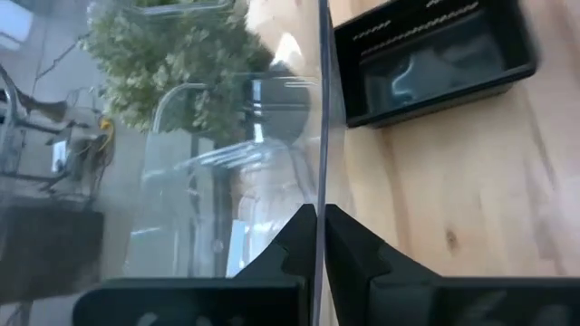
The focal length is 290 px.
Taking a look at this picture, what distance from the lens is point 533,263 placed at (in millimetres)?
252

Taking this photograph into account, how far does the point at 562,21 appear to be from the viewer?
276 mm

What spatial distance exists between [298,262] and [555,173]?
302mm

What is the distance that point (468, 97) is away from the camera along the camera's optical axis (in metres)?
0.26

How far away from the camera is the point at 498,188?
0.909ft

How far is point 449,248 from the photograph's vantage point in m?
0.29

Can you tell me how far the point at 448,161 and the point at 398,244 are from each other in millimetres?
102

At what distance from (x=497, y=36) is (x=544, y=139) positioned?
10.5 cm

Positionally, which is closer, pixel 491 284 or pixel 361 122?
pixel 491 284

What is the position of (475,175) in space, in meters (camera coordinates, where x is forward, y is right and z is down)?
(0.290, 0.182, 0.009)

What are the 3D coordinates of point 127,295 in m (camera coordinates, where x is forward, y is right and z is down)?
(0.035, -0.020, 0.015)

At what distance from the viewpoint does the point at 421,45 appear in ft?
1.06

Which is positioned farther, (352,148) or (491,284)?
(352,148)

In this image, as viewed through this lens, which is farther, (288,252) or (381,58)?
(381,58)

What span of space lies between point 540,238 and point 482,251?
4.6 centimetres

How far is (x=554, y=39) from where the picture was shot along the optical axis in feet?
0.91

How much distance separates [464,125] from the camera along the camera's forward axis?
0.30 m

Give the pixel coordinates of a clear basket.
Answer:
[227,181]
